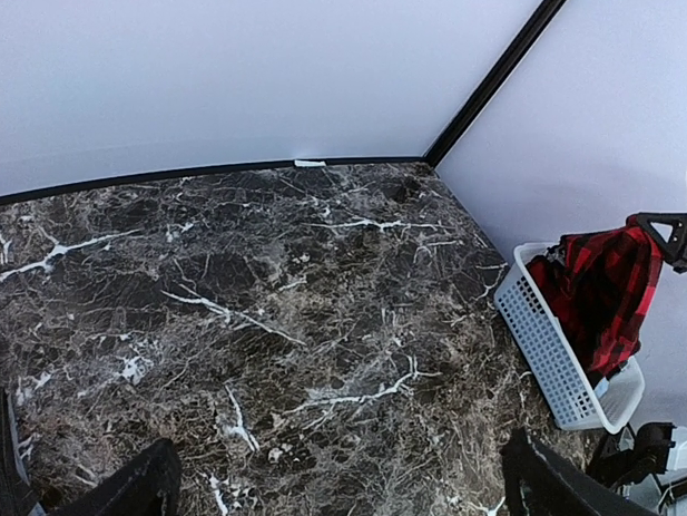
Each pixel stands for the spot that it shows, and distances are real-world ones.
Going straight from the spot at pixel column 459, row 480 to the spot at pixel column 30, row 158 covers 65.3 centimetres.
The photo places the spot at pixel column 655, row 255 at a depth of 37.8 centimetres.
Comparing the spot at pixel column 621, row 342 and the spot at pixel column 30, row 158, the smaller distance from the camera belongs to the spot at pixel column 30, row 158.
